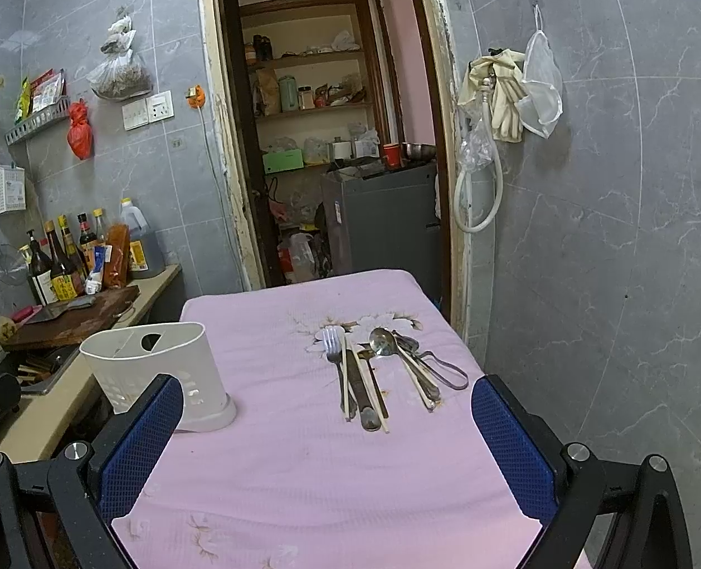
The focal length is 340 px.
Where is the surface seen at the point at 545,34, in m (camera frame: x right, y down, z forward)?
(0.485, -0.589, 0.555)

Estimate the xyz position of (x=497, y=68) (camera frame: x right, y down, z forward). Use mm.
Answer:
(403, -565, 716)

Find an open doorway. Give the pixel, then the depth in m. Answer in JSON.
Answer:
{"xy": [322, 127], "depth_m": 2.145}

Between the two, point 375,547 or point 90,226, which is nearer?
point 375,547

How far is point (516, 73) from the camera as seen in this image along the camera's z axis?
2.134ft

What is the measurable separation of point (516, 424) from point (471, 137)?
3.074ft

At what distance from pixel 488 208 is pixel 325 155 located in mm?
1369

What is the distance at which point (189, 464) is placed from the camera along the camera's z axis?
0.321 metres

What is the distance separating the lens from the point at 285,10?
1672mm

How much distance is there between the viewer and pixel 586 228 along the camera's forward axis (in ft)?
2.151

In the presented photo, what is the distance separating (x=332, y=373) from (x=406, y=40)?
69.61 inches

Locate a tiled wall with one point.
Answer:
(628, 238)

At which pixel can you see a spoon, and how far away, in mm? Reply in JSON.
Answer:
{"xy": [384, 342], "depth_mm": 518}

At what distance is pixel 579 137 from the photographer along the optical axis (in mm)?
596

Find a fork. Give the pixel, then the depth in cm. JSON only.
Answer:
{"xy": [334, 352], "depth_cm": 51.5}

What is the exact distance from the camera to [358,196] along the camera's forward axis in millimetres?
1365

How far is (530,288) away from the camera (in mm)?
943

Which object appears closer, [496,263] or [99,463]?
[99,463]

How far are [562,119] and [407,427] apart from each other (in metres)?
0.755

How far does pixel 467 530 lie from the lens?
22.7 centimetres

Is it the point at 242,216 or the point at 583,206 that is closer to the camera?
the point at 583,206
